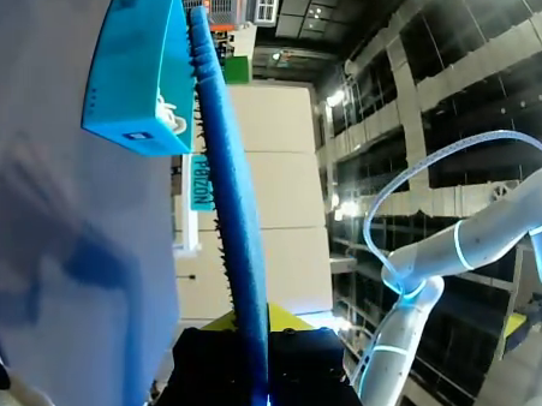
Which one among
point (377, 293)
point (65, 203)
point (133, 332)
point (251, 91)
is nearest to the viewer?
point (65, 203)

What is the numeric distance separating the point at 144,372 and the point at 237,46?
9.199 m

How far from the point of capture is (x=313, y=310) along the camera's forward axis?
216.8 cm

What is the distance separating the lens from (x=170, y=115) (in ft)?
1.776

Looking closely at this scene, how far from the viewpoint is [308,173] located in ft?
8.287

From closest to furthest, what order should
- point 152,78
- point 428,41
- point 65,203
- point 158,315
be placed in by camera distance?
point 65,203 < point 152,78 < point 158,315 < point 428,41

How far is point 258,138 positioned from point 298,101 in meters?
0.660

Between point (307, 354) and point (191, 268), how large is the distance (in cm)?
222.3

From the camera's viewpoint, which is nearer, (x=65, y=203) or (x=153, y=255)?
(x=65, y=203)

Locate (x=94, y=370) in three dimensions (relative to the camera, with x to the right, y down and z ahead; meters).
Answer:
(-0.300, 0.289, 0.285)

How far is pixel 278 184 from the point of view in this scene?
2451 millimetres

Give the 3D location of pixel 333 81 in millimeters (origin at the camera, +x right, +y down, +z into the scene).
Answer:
(2257, -4346, 8152)

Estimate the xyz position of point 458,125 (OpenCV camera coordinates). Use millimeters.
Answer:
(3958, -1634, 4099)

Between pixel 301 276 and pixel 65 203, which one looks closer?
pixel 65 203

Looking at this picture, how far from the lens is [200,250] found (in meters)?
2.163

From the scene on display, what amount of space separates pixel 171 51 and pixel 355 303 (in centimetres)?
791.5

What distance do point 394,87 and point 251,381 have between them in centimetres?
725.2

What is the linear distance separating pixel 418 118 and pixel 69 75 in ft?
20.219

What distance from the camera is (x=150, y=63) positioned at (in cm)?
33.1

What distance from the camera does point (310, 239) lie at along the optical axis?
2.363 meters

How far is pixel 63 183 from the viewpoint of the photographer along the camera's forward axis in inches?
11.10

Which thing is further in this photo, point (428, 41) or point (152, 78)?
point (428, 41)

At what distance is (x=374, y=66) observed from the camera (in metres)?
6.308
